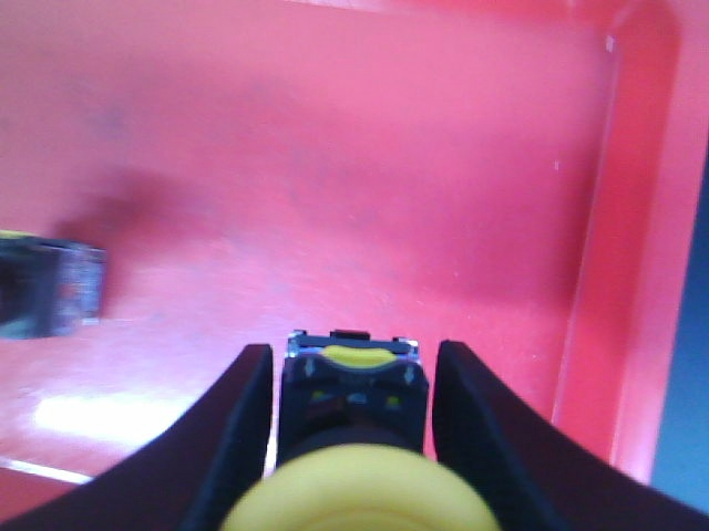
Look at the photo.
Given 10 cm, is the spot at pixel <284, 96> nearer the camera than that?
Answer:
Nope
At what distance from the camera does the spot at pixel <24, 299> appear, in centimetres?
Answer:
From the viewpoint of this photo, the spot at pixel <24, 299> is 18.6 cm away.
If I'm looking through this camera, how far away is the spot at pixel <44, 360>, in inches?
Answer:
The range from the camera to the spot at pixel <44, 360> is 9.2 in.
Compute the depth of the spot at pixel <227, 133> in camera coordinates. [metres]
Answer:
Seen from the camera, the spot at pixel <227, 133> lies at a depth of 0.231 m.
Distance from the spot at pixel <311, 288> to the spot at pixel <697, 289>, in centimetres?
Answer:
The straight-line distance between the spot at pixel <697, 289> and the spot at pixel <311, 288> is 15.3 cm.
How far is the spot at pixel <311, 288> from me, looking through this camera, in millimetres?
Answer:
Measured from the camera, the spot at pixel <311, 288> is 226 mm away.
